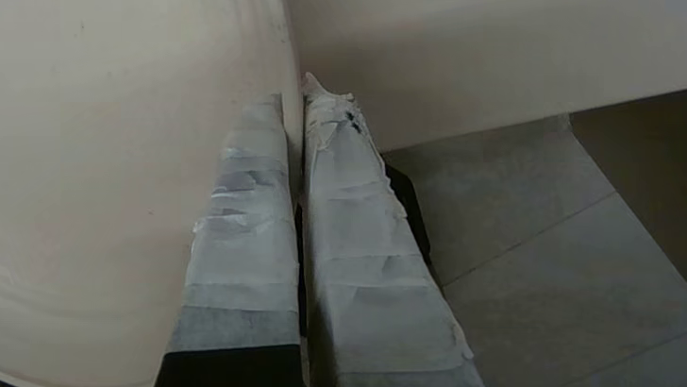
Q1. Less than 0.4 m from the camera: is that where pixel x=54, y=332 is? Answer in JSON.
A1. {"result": true}

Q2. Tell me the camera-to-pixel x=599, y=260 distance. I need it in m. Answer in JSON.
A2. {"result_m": 1.183}

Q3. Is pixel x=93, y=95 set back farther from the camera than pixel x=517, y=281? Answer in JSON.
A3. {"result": false}

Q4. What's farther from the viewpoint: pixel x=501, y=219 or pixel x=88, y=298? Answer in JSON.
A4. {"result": "pixel x=501, y=219"}

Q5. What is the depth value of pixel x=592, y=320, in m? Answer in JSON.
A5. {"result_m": 1.249}

